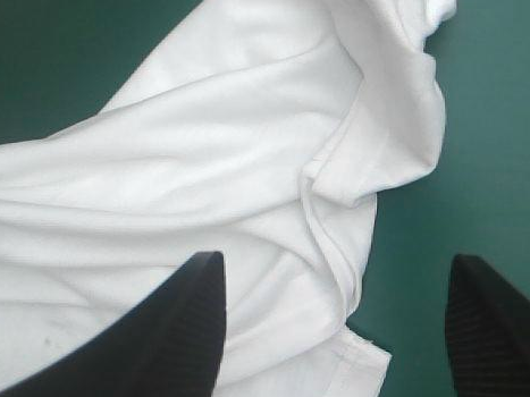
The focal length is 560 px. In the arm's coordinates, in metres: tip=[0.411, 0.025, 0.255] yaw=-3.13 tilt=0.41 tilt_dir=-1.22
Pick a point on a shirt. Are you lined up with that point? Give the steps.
Shirt: at (229, 150)
Spot straight below the gripper: (378, 216)
Error right in the image ≈ -0.081 m
Error up in the image ≈ 0.033 m
Image right, in the arm's axes = (cos(yaw), sin(yaw)) = (cos(-3.13), sin(-3.13)) = (-1.000, -0.012)
Image up, in the arm's axes = (-sin(yaw), cos(yaw)) = (0.012, -1.000)
Move = error right × image right + error up × image up = -0.081 × (-1.000, -0.012) + 0.033 × (0.012, -1.000) = (0.081, -0.032) m
Target = tip + move = (0.411, 0.025) + (0.081, -0.032) = (0.492, -0.007) m
Length of the move = √(0.081² + (-0.032)²) = 0.087 m
Lined up (within 0.02 m)? 0.087 ≥ 0.02, so no
